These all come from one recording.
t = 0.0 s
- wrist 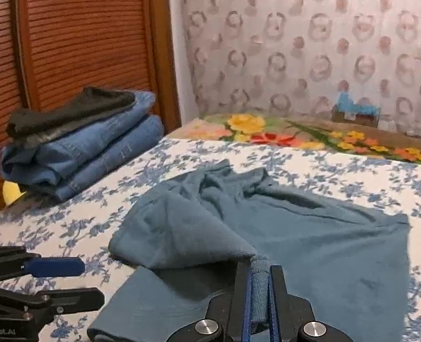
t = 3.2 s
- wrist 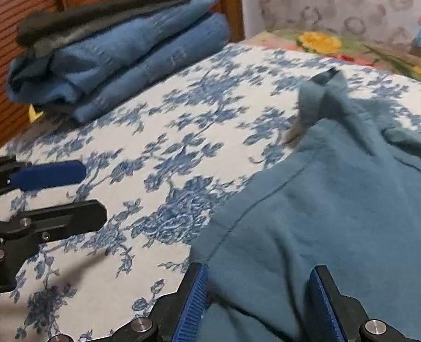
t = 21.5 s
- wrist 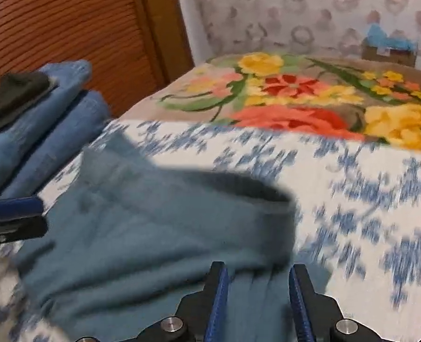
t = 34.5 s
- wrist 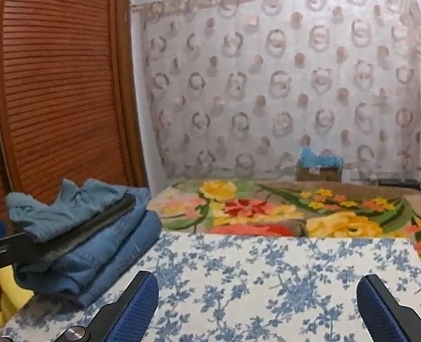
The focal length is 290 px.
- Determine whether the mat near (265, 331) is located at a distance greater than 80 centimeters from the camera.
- Nope
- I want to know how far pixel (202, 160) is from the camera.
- 242 centimeters
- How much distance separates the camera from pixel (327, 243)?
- 49 centimeters
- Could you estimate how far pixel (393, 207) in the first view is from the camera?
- 30 centimeters
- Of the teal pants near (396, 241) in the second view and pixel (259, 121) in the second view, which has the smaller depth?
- The teal pants near (396, 241) in the second view
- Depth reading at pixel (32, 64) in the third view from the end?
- 29 centimeters
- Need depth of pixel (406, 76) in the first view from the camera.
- 158 centimeters
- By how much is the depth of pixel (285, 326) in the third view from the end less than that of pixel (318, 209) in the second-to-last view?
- 9 centimeters
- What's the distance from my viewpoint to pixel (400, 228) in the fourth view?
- 95 centimeters
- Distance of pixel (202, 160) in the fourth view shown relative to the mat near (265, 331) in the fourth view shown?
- 212 centimeters
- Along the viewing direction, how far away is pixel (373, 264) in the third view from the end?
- 11 centimeters
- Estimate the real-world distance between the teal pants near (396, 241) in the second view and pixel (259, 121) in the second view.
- 16 centimeters
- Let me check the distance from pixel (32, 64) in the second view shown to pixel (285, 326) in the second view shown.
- 37 centimeters
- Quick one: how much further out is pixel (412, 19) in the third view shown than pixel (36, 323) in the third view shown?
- 106 centimeters
